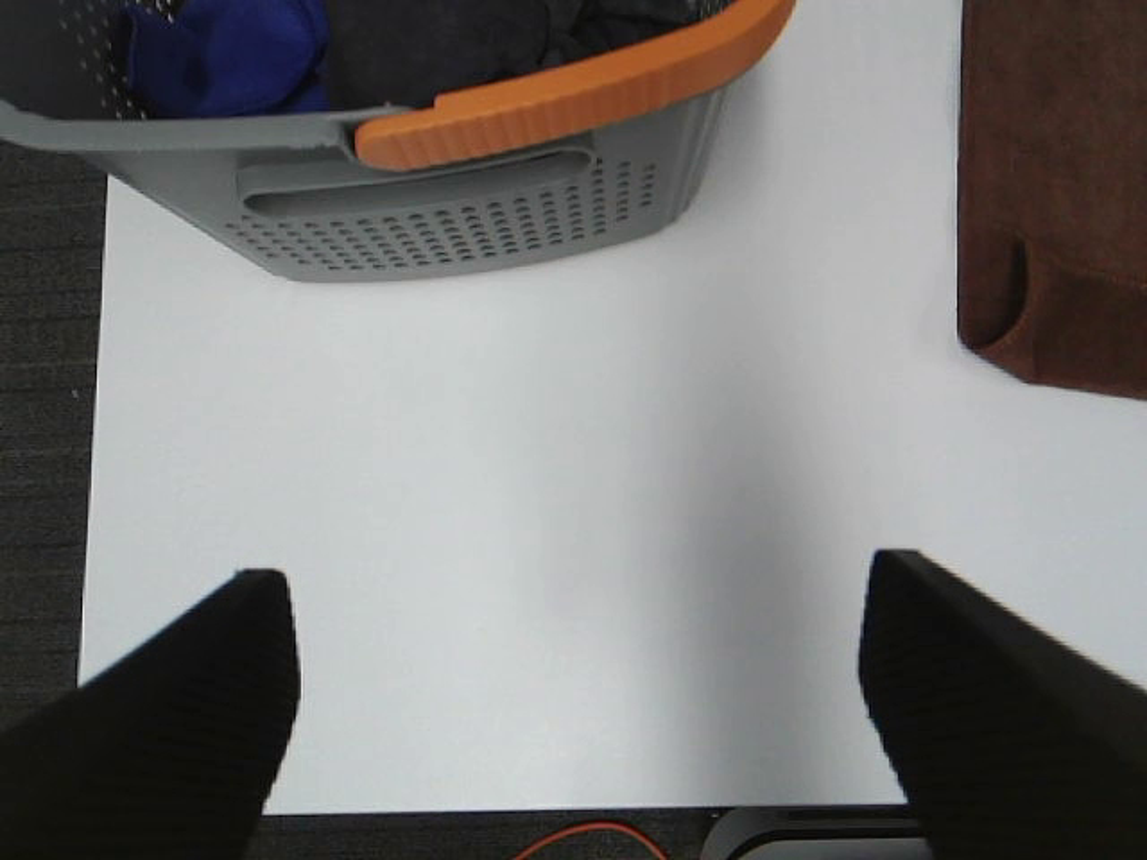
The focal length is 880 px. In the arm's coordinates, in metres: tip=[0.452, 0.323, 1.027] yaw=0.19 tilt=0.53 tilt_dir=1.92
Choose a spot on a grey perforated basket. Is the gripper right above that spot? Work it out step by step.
Grey perforated basket: at (276, 187)
Spot straight below the gripper: (609, 558)
Error right in the image ≈ -0.105 m
Error up in the image ≈ 0.120 m
Image right, in the arm's axes = (cos(yaw), sin(yaw)) = (cos(0.19), sin(0.19)) = (0.982, 0.189)
Image up, in the arm's axes = (-sin(yaw), cos(yaw)) = (-0.189, 0.982)
Move = error right × image right + error up × image up = -0.105 × (0.982, 0.189) + 0.120 × (-0.189, 0.982) = (-0.126, 0.098) m
New position = tip + move = (0.452, 0.323) + (-0.126, 0.098) = (0.326, 0.421) m
Distance to move = √((-0.126)² + 0.098²) = 0.160 m
Lined up (within 0.02 m)? 0.160 ≥ 0.02, so no
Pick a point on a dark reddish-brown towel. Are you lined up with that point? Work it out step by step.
Dark reddish-brown towel: at (1052, 124)
Spot straight below the gripper: (609, 558)
Error right in the image ≈ 0.215 m
Error up in the image ≈ 0.215 m
Image right, in the arm's axes = (cos(yaw), sin(yaw)) = (cos(0.19), sin(0.19)) = (0.982, 0.189)
Image up, in the arm's axes = (-sin(yaw), cos(yaw)) = (-0.189, 0.982)
Move = error right × image right + error up × image up = 0.215 × (0.982, 0.189) + 0.215 × (-0.189, 0.982) = (0.170, 0.252) m
New position = tip + move = (0.452, 0.323) + (0.170, 0.252) = (0.622, 0.575) m
Distance to move = √(0.170² + 0.252²) = 0.304 m
Lined up (within 0.02 m)? 0.304 ≥ 0.02, so no
